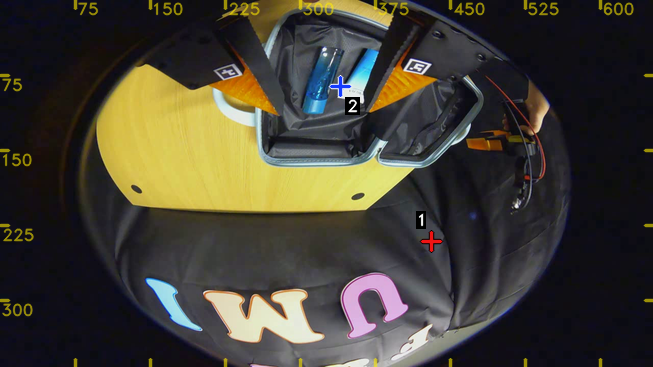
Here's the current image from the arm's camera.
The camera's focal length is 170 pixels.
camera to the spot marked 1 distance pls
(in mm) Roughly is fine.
~639 millimeters
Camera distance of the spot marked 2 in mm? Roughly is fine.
~246 millimeters
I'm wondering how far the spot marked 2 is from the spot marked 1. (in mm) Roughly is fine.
~839 millimeters
